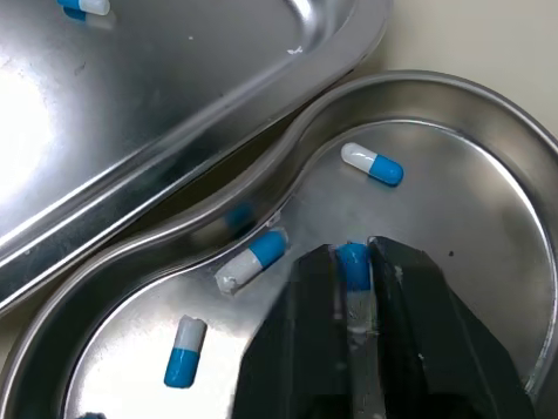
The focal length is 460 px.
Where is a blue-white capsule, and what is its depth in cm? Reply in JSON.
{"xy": [381, 167], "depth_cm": 15.0}
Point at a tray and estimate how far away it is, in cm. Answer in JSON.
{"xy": [492, 198], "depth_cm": 15.0}
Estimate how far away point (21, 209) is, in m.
0.14
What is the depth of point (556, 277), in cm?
13.9
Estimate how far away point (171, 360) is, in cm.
12.5
